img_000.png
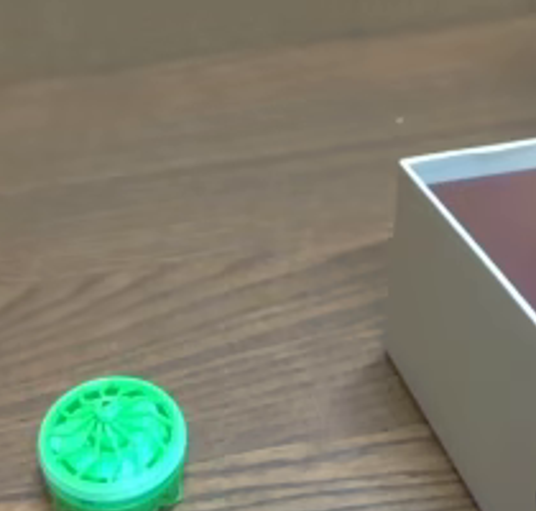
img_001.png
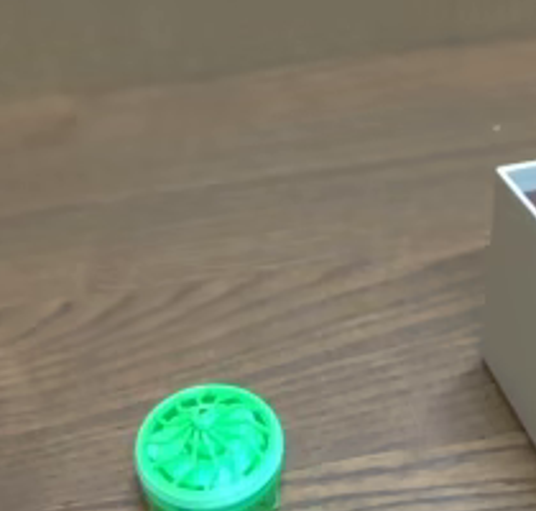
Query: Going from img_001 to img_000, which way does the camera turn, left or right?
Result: right
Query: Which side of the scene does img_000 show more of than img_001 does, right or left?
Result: right
